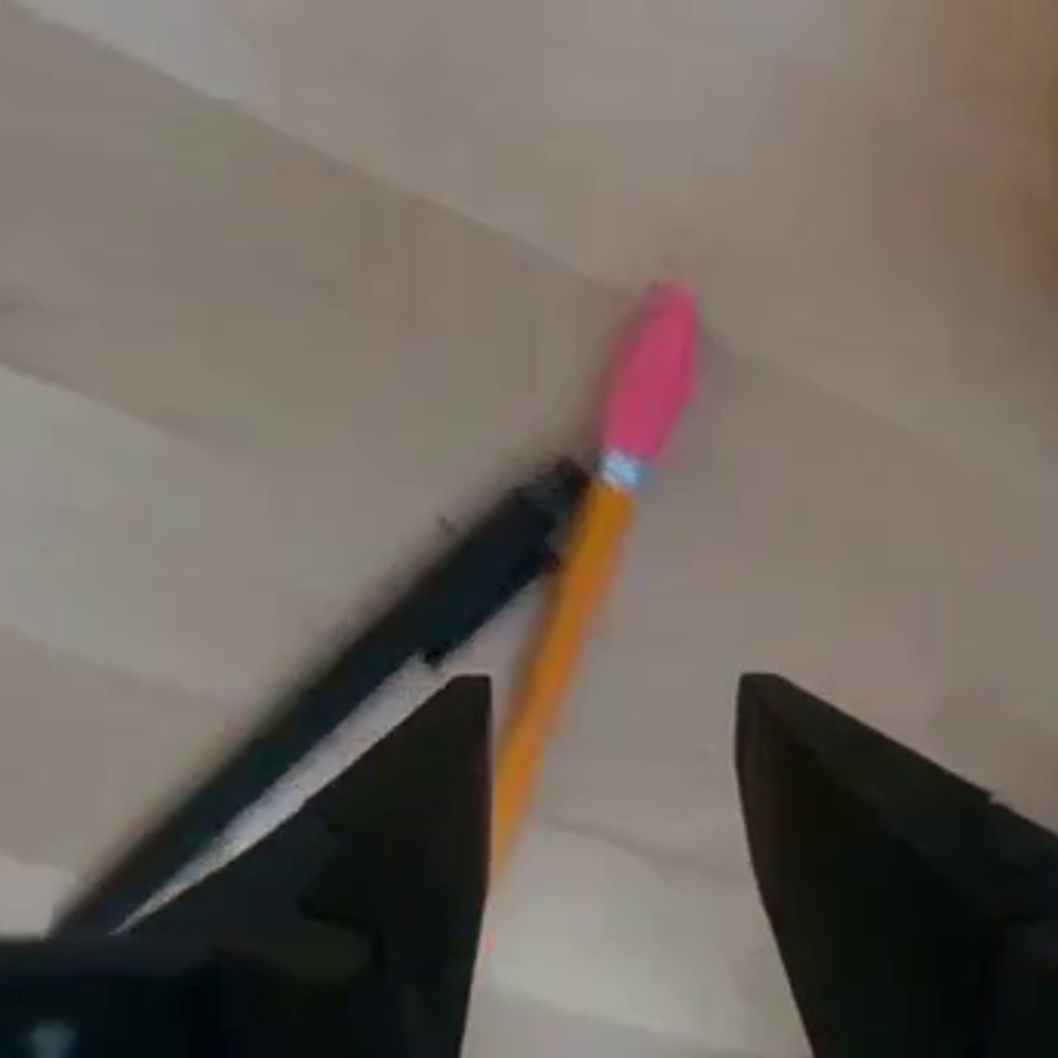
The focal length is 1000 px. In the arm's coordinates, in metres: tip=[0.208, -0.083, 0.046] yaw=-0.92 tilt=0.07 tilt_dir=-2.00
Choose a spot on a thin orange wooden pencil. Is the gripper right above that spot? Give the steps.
Thin orange wooden pencil: at (656, 358)
Spot straight below the gripper: (601, 520)
Gap right in the image: about 0.009 m
Gap up in the image: about 0.026 m
Image right, in the arm's axes = (cos(yaw), sin(yaw)) = (cos(-0.92), sin(-0.92)) = (0.606, -0.796)
Image up, in the arm's axes = (-sin(yaw), cos(yaw)) = (0.796, 0.606)
Move = gap right * image right + gap up * image up = 0.009 * (0.606, -0.796) + 0.026 * (0.796, 0.606) = (0.026, 0.009) m
Target = tip + move = (0.208, -0.083) + (0.026, 0.009) = (0.234, -0.074) m
Distance to move = sqrt(0.026^2 + 0.009^2) = 0.028 m
Lined up (within 0.02 m)? 0.028 >= 0.02, so no
